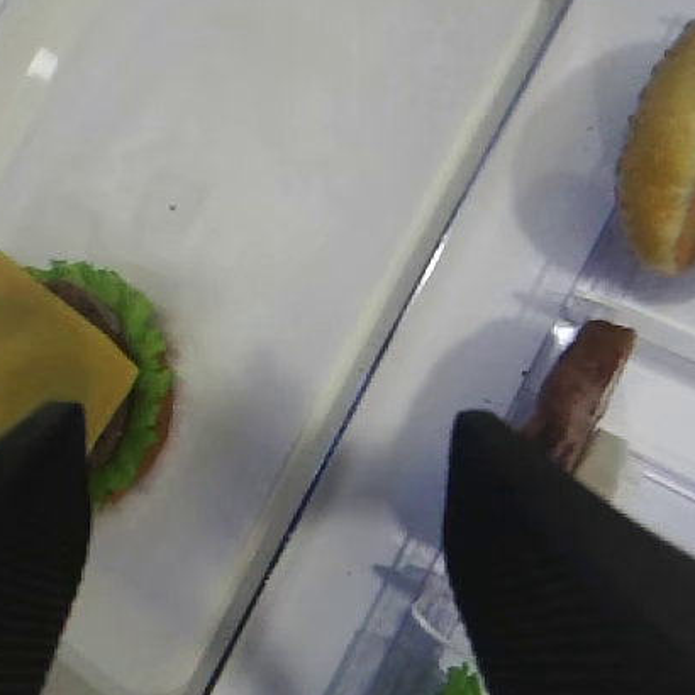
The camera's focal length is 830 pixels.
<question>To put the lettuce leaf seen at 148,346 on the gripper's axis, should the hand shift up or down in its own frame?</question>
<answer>down</answer>
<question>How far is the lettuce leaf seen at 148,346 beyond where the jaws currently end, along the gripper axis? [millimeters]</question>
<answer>209 mm</answer>
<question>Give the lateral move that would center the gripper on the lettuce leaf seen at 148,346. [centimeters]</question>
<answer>left: 5.3 cm</answer>
